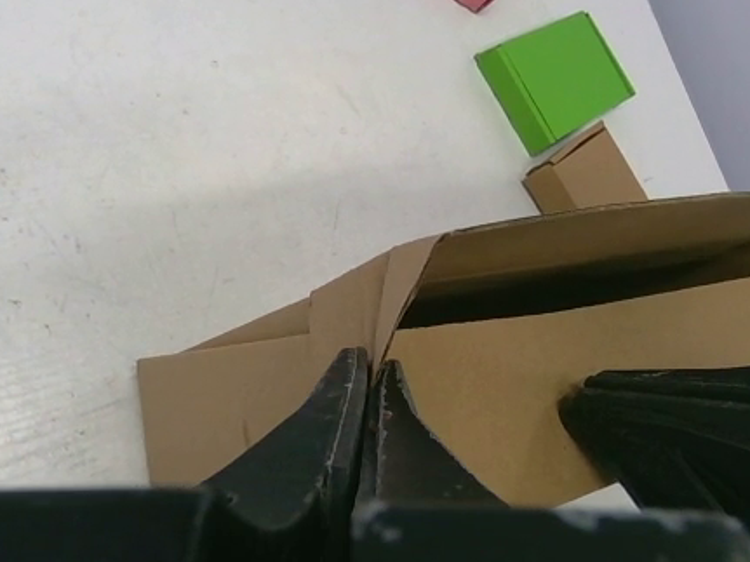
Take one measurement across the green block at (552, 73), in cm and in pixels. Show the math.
True size ≈ 7.9 cm
Endpoints: (529, 34), (582, 123)
Size in the image = √((582 − 529)² + (123 − 34)²) = 104 px
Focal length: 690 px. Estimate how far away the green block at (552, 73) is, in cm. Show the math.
Distance = focal length × true size / size in the image = 690 × 7.9 / 104 = 52.4 cm
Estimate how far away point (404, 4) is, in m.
0.488
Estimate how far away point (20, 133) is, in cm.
32.4
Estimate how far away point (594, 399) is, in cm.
20.2
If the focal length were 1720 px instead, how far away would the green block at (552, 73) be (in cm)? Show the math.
Distance = focal length × true size / size in the image = 1720 × 7.9 / 104 = 130.7 cm
